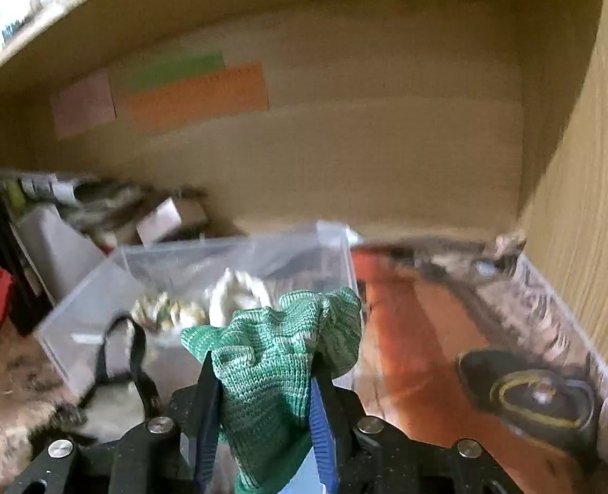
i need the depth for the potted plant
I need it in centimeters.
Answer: Can't see any potted plant
